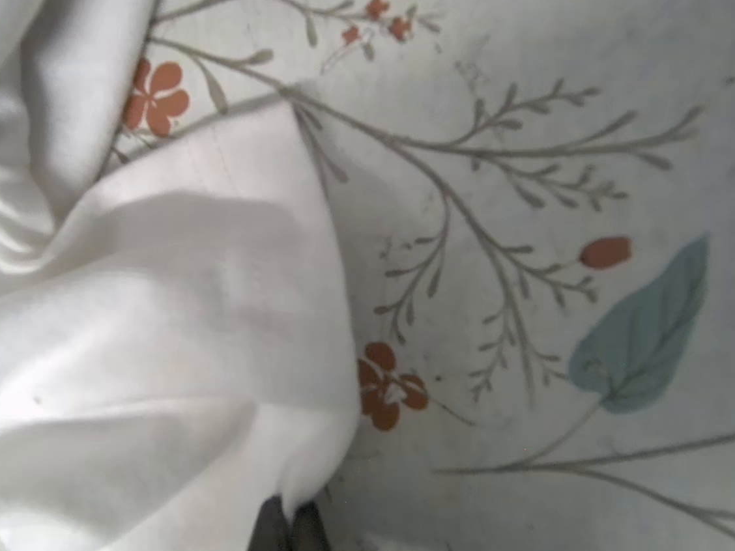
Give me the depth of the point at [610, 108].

About 0.086m.

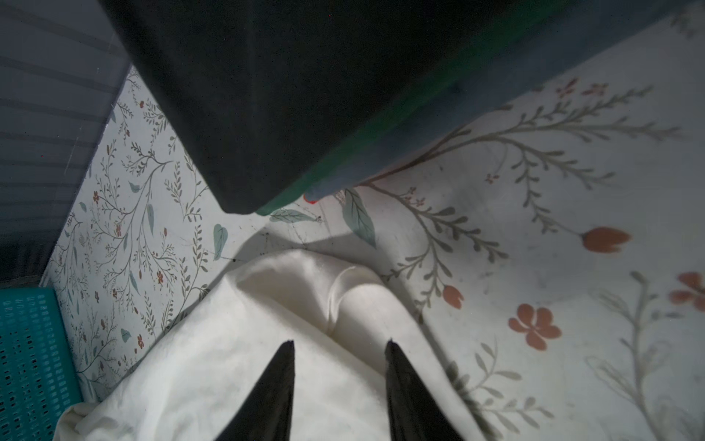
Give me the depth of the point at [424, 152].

About 0.117m.

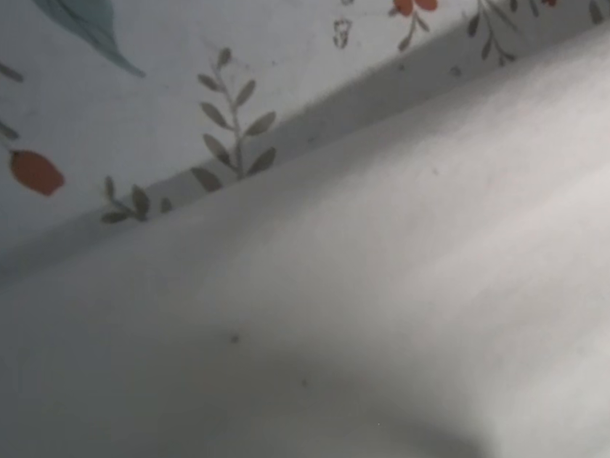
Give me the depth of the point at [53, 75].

About 0.110m.

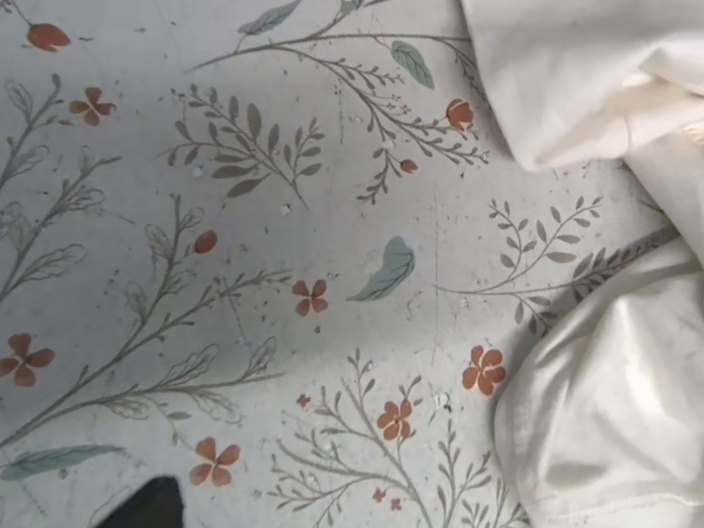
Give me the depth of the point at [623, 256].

About 0.226m.

